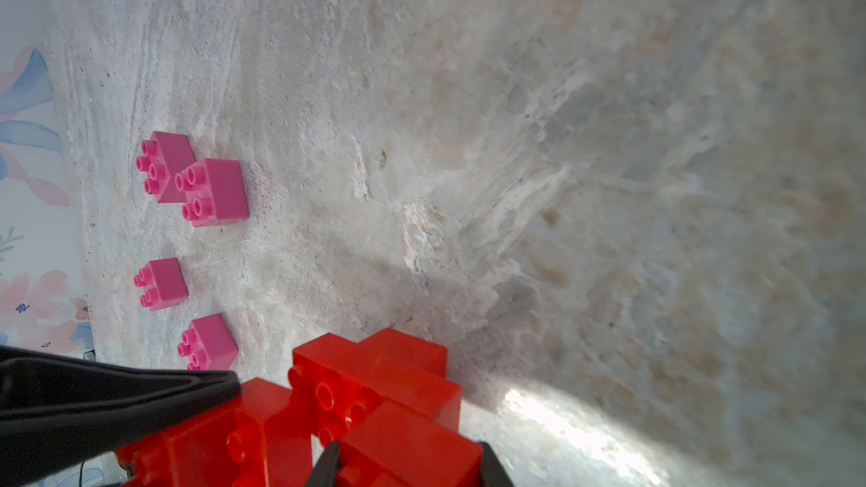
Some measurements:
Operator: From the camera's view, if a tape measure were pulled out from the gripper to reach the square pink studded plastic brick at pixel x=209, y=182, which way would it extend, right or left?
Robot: Left.
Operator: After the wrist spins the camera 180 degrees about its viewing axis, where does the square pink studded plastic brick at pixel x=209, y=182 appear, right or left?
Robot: Right.
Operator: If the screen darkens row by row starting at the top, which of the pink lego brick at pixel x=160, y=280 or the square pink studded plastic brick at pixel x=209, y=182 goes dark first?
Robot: The square pink studded plastic brick.
